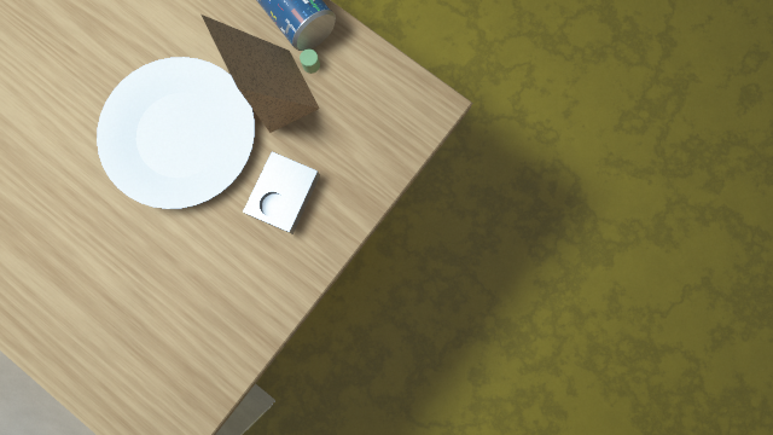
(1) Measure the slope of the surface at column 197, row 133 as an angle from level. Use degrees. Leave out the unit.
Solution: 0
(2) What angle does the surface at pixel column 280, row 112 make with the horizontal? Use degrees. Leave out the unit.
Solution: 90
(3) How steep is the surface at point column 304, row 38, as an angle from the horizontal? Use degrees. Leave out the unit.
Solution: 89
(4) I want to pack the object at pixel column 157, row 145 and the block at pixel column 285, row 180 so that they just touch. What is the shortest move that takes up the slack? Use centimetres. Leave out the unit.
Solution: 2.8
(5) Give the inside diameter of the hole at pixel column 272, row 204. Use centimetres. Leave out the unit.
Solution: 3.5
